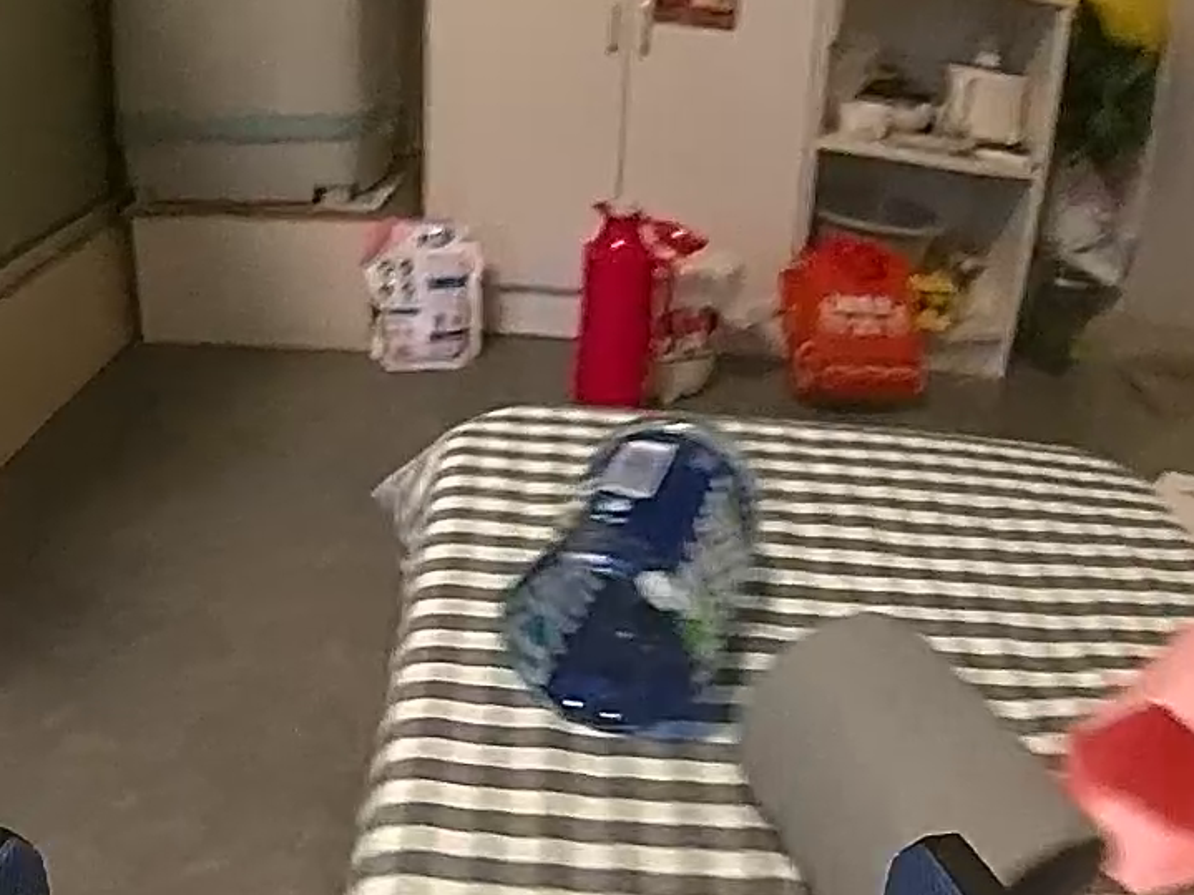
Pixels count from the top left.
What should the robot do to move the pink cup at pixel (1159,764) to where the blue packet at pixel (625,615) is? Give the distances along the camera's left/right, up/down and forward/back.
178 millimeters to the left, then 50 millimeters up, then 33 millimeters forward
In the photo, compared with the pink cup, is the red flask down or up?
Up
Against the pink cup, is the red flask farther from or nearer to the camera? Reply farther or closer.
Farther
